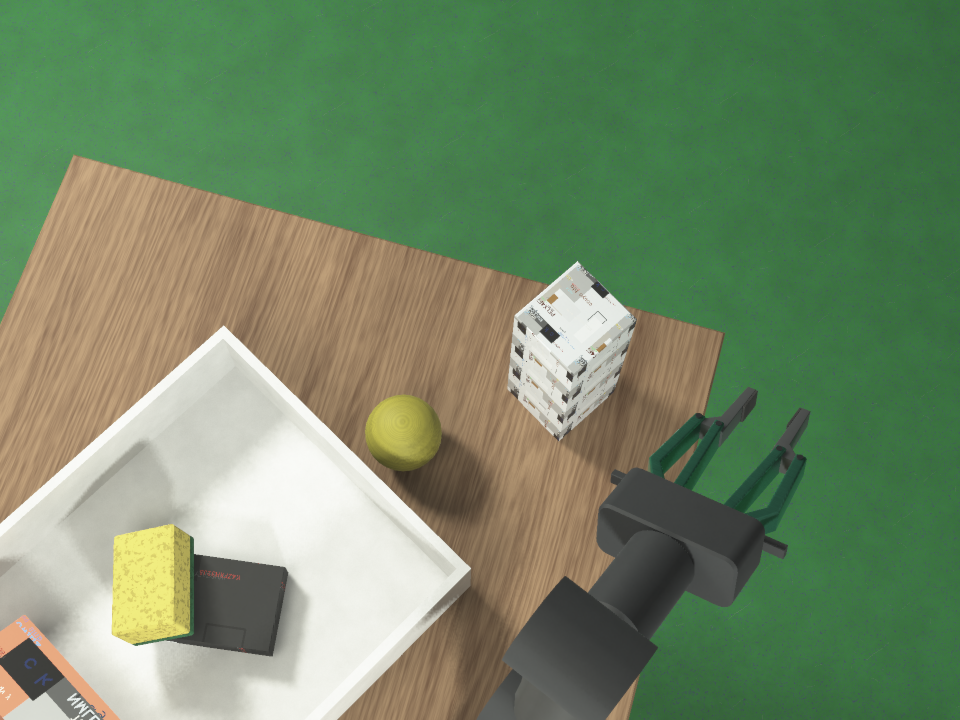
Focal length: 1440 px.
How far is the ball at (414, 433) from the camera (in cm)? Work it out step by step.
Actual size: about 6.5 cm
Endpoints: (365, 433), (441, 433)
Apparent size = 441 - 365 = 76 px
Distance = focal length * actual size / apparent size = 1440 * 6.5 / 76 = 123.2 cm
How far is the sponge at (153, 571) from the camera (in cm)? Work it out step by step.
Actual size: about 9.3 cm
Endpoints: (153, 528), (153, 642)
Apparent size = 642 - 528 = 114 px
Distance = focal length * actual size / apparent size = 1440 * 9.3 / 114 = 117.5 cm
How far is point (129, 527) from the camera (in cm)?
125.8
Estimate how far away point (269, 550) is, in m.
1.25
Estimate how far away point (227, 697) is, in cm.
121.0
